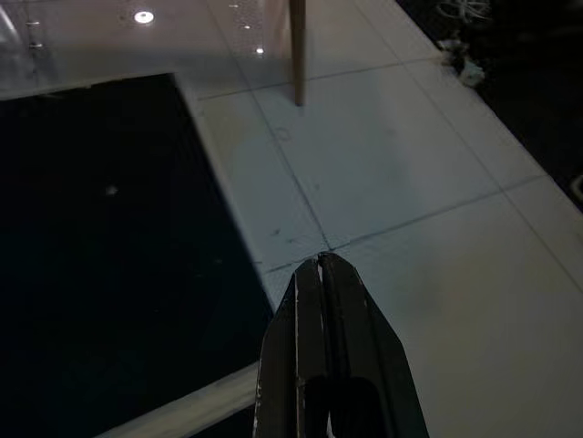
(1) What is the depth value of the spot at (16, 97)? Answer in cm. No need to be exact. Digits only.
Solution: 100
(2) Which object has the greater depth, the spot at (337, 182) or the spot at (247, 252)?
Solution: spot at (337, 182)
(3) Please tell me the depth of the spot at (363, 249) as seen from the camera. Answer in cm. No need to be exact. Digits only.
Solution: 90
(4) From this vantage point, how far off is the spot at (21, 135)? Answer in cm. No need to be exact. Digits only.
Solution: 92
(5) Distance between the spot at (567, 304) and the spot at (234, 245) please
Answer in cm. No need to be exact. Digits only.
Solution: 80
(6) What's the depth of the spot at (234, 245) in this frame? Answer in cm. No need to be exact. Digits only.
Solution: 85
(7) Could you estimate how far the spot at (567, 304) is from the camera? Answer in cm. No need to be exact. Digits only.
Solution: 88
